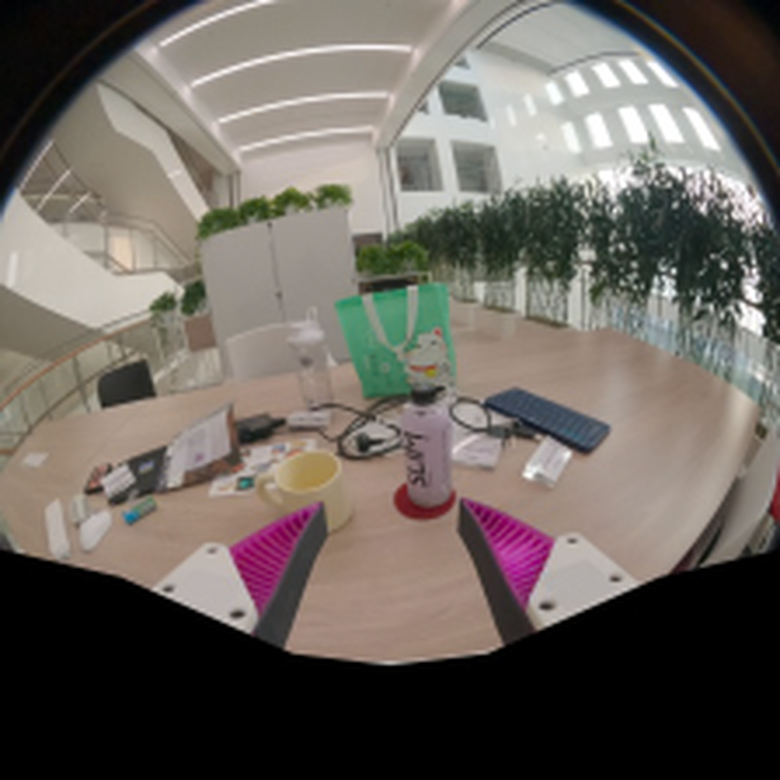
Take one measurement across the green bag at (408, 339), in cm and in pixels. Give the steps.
True span ≈ 23.5 cm
Edges: (349, 349), (446, 333)
Span in pixels = √((446 - 349)² + (349 - 333)²) = 98 px
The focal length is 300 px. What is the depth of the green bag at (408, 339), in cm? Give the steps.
Depth = focal length · true span / span in pixels = 300 · 23.5 / 98 = 71.9 cm
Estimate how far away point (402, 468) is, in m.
0.493
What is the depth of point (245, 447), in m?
0.594
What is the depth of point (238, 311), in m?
2.713
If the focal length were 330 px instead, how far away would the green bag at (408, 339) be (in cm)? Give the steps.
Depth = focal length · true span / span in pixels = 330 · 23.5 / 98 = 79.1 cm
